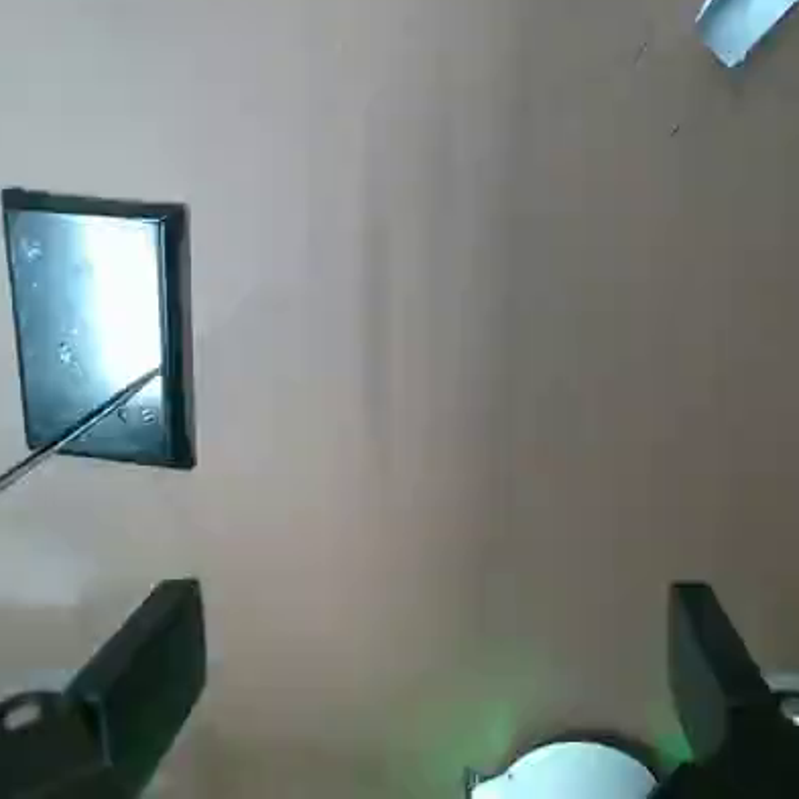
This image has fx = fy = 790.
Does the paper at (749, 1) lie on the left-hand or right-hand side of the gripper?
right

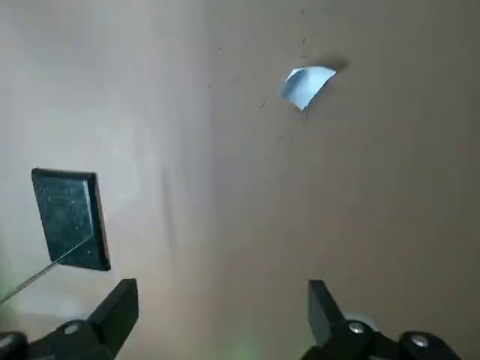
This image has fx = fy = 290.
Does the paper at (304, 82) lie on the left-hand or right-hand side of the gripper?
right

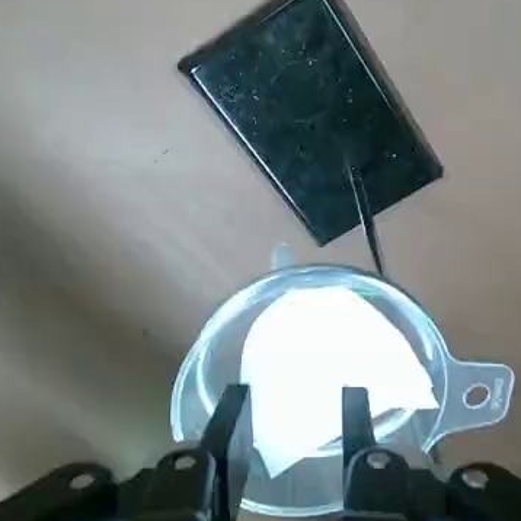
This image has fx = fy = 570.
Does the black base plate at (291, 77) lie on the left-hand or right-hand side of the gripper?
left

